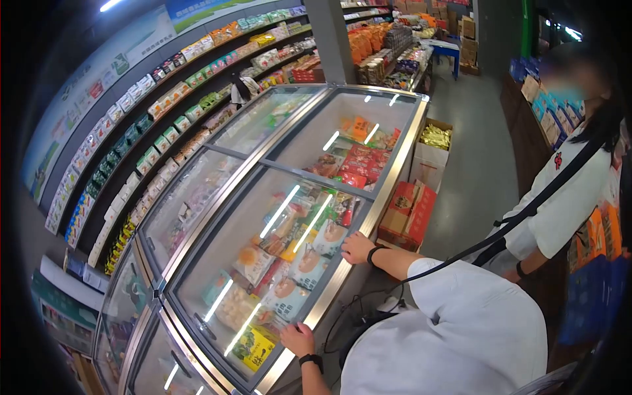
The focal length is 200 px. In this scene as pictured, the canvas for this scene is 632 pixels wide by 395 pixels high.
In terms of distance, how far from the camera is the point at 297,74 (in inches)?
71.00

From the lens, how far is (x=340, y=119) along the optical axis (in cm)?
153.8

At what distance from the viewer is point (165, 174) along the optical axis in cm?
245.7

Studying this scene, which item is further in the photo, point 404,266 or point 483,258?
point 483,258

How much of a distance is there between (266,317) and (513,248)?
1119 mm

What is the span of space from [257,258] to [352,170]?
835 millimetres

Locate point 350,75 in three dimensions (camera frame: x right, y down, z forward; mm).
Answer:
(199, -1065, 1468)

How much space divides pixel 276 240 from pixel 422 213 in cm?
81.8

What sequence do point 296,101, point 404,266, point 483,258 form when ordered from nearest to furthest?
point 404,266 → point 483,258 → point 296,101

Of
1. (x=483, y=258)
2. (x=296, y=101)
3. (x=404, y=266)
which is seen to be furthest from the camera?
(x=296, y=101)

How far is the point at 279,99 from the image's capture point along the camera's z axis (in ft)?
10.45

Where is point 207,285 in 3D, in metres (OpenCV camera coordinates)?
(-0.691, 0.489, 0.950)

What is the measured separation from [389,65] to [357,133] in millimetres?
1065

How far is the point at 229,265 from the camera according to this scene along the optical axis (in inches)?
43.04

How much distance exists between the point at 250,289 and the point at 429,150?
4.377ft

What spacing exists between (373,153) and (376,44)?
1387 mm

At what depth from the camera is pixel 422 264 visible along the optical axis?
0.34m

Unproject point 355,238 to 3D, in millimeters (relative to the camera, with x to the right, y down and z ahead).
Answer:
(97, 128, 685)

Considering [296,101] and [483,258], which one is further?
[296,101]

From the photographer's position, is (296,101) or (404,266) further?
(296,101)

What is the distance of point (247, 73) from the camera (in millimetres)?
2933

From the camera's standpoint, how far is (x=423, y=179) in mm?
1209

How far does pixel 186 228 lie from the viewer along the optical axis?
124.0 cm
